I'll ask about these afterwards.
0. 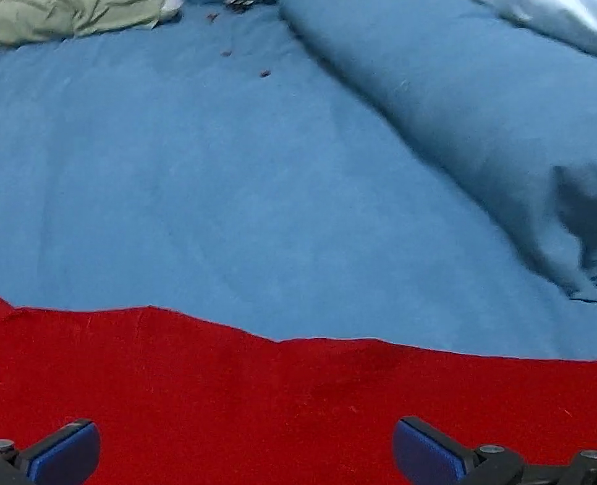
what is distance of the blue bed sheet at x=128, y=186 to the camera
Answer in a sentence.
That's 412 millimeters.
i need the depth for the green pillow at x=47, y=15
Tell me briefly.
830 millimeters, roughly.
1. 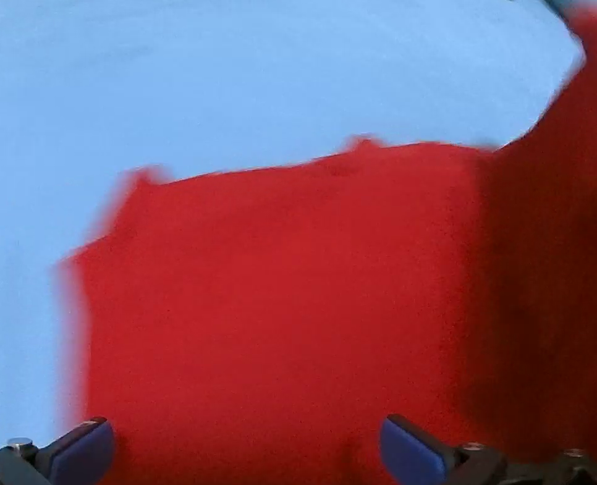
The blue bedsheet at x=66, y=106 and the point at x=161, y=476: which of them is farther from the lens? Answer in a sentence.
The farther one is the blue bedsheet at x=66, y=106.
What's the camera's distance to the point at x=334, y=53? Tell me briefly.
Roughly 405 millimeters from the viewpoint.
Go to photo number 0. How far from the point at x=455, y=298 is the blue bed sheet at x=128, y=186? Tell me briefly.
approx 304 millimeters
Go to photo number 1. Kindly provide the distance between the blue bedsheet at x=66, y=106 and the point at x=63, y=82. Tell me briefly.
About 37 millimeters.
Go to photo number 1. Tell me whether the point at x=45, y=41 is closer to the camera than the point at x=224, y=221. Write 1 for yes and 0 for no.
0
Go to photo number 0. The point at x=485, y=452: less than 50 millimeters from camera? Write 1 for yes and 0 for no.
0
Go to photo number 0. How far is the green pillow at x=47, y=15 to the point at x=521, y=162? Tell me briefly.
Roughly 977 millimeters.
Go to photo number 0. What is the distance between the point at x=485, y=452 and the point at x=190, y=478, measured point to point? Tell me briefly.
Roughly 164 millimeters in a straight line.
